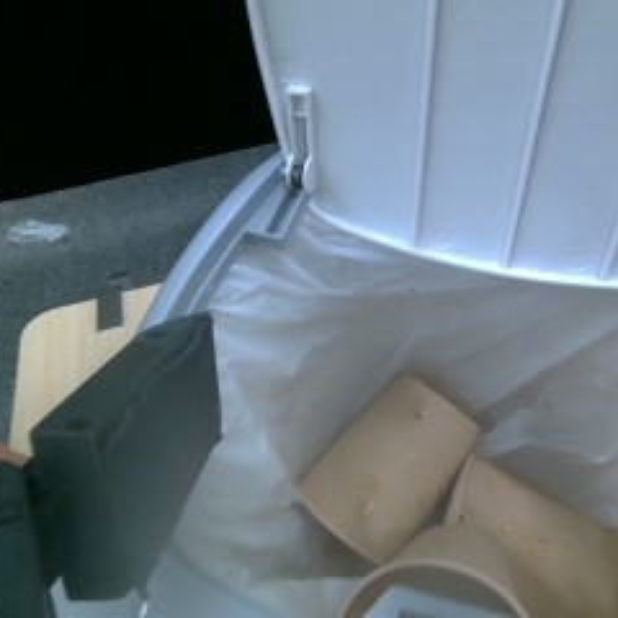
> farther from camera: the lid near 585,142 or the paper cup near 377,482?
The paper cup.
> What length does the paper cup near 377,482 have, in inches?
3.2 inches.
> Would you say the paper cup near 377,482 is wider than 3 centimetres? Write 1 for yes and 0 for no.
1
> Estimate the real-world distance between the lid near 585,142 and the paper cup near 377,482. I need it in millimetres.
183 millimetres.
